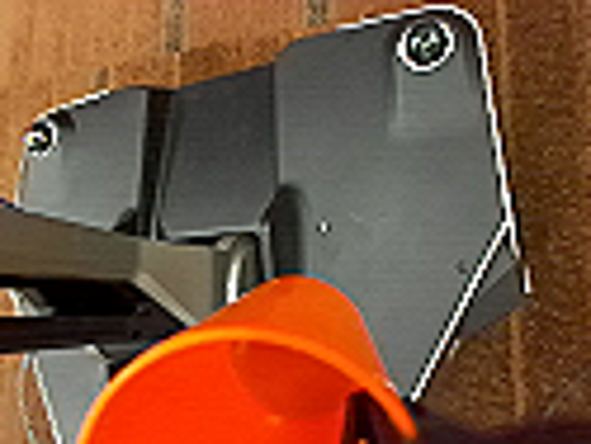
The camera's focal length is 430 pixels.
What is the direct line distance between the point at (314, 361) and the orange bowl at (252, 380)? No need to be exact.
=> about 2 cm
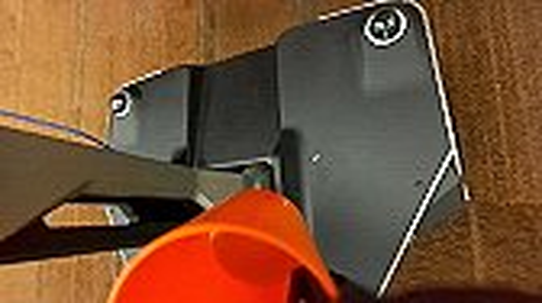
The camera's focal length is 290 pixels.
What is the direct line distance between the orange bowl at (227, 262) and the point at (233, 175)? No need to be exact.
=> about 21 cm
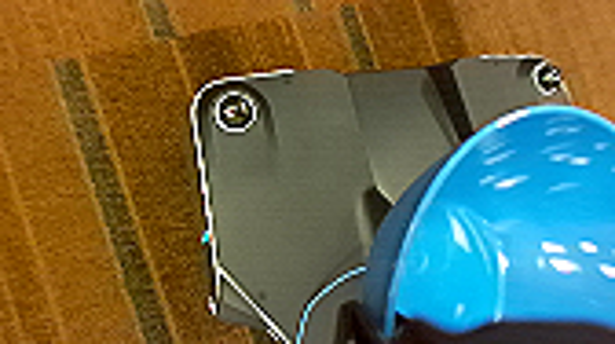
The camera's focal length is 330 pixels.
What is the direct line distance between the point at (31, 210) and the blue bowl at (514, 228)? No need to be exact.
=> about 77 cm
